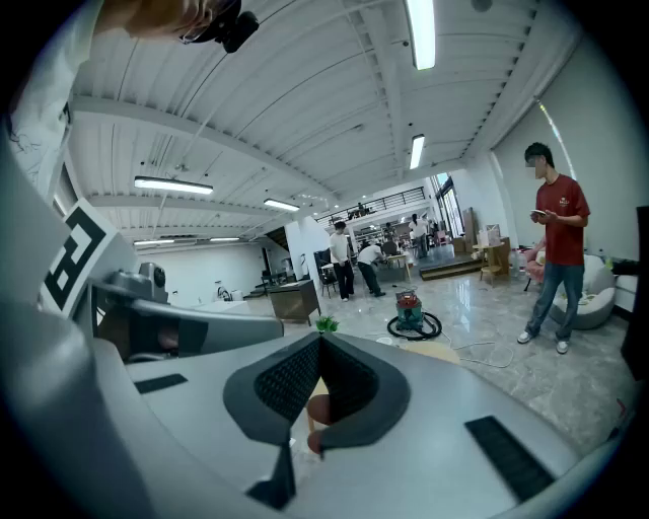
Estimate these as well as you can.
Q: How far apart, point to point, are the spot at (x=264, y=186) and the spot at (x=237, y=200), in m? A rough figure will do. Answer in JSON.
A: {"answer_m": 0.8}
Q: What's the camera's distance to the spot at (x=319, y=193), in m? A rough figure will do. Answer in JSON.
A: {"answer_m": 4.0}
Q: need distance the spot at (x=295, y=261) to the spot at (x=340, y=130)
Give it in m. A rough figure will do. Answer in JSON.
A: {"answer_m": 4.4}
